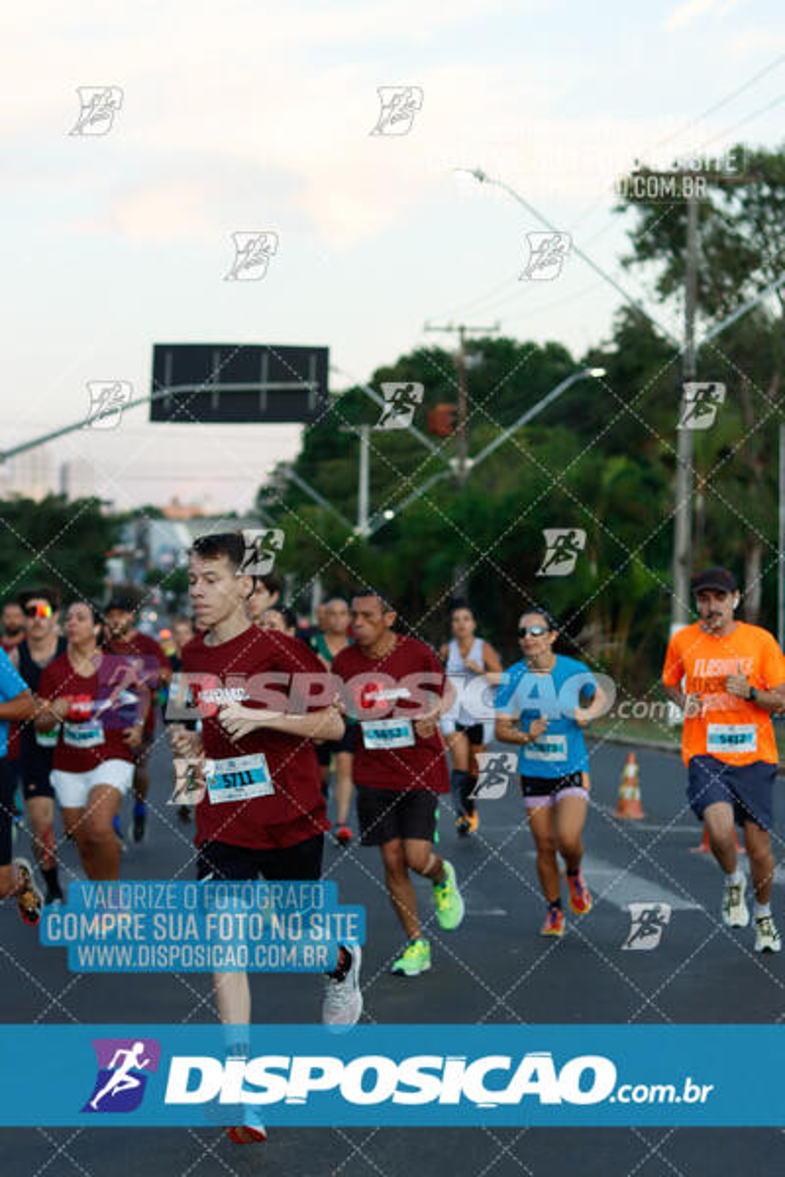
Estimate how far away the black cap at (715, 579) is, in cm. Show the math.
Endpoints: (692, 582), (736, 582)
Real size ≈ 23.9 cm
Size in pixels = 736 − 692 = 44 px
Focal length ≈ 1730 px
Depth = focal length × real size / size in pixels = 1730 × 23.9 / 44 = 939.7 cm
